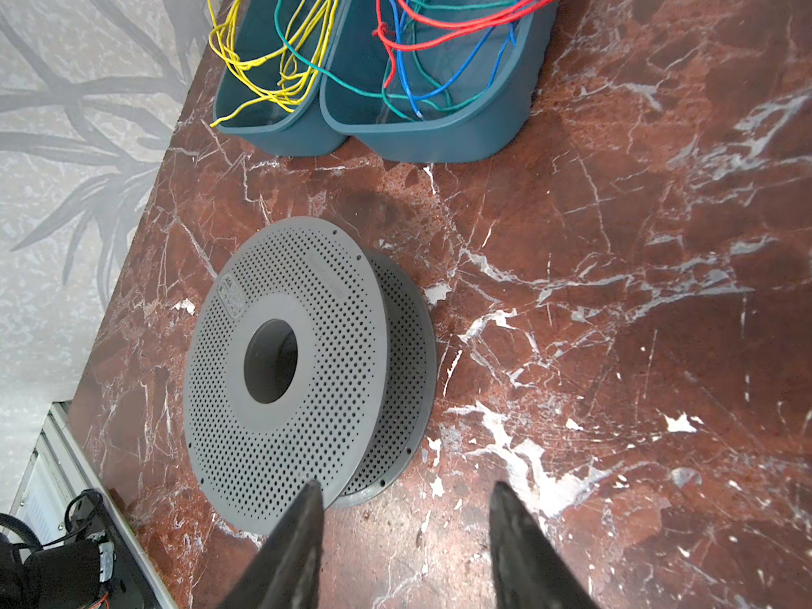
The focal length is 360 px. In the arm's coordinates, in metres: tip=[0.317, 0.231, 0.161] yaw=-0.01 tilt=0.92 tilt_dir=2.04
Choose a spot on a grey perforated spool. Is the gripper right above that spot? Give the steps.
Grey perforated spool: pixel (409, 398)
Spot straight below the gripper: (528, 450)
Gap right in the image ≈ -0.080 m
Gap up in the image ≈ 0.030 m
Image right, in the arm's axes = (cos(yaw), sin(yaw)) = (cos(-0.01), sin(-0.01)) = (1.000, -0.010)
Image up, in the arm's axes = (-sin(yaw), cos(yaw)) = (0.010, 1.000)
Move = gap right · image right + gap up · image up = -0.080 · (1.000, -0.010) + 0.030 · (0.010, 1.000) = (-0.080, 0.031) m
Target = tip + move = (0.317, 0.231) + (-0.080, 0.031) = (0.237, 0.262) m
Length of the move = √((-0.080)² + 0.031²) = 0.086 m
Lined up (within 0.02 m)? 0.086 ≥ 0.02, so no
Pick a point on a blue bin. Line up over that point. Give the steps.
Blue bin: pixel (458, 137)
Spot straight below the gripper: (528, 450)
Gap right in the image ≈ -0.012 m
Gap up in the image ≈ 0.181 m
Image right, in the arm's axes = (cos(yaw), sin(yaw)) = (cos(-0.01), sin(-0.01)) = (1.000, -0.010)
Image up, in the arm's axes = (-sin(yaw), cos(yaw)) = (0.010, 1.000)
Move = gap right · image right + gap up · image up = -0.012 · (1.000, -0.010) + 0.181 · (0.010, 1.000) = (-0.010, 0.181) m
Target = tip + move = (0.317, 0.231) + (-0.010, 0.181) = (0.307, 0.412) m
Length of the move = √((-0.010)² + 0.181²) = 0.181 m
Lined up before the move (within 0.02 m)? 0.181 ≥ 0.02, so no
